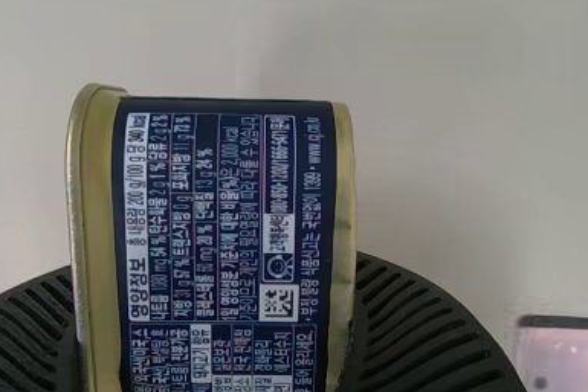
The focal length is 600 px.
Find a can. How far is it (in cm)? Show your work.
Position in the image: (214, 203)
Endpoints: (76, 318), (351, 312)
Span in the image = √((351 − 76)² + (318 − 312)²) = 275 px
Actual span ≈ 4.5 cm
Distance from the camera = focal length × actual span / span in the image = 600 × 4.5 / 275 = 9.8 cm
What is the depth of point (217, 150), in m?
0.095
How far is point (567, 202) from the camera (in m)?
0.199
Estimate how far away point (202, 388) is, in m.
0.101
